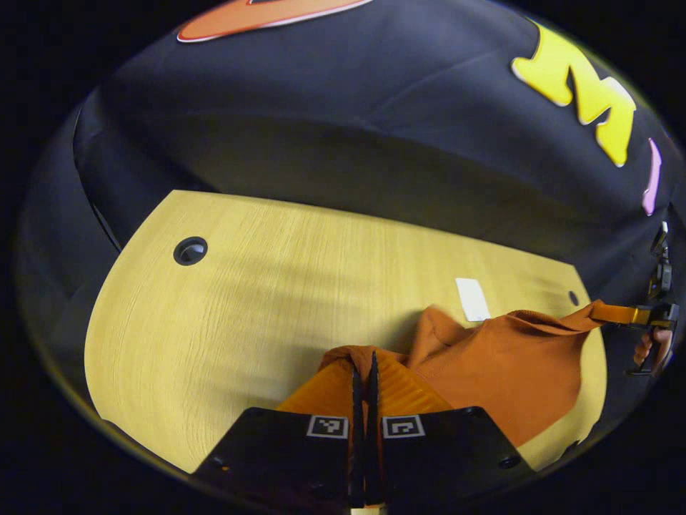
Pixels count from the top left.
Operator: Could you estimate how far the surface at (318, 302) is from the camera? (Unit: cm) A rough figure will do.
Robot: Around 27 cm.
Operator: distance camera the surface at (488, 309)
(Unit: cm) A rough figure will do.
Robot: That's 29 cm.
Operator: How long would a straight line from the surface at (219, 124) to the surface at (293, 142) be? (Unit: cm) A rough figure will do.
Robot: Best guess: 11 cm.
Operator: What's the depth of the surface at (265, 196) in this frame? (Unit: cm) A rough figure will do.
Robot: The depth is 36 cm.
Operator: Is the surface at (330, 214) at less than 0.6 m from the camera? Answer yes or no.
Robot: Yes.
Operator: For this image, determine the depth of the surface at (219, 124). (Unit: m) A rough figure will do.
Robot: Depth: 0.21 m.
